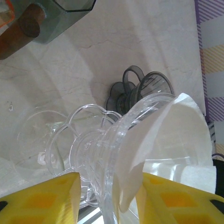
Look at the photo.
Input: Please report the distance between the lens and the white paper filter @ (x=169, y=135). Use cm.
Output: roughly 14.9 centimetres
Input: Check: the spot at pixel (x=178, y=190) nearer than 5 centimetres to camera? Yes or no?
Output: no
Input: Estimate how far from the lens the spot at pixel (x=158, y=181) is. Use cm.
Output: roughly 7.9 centimetres
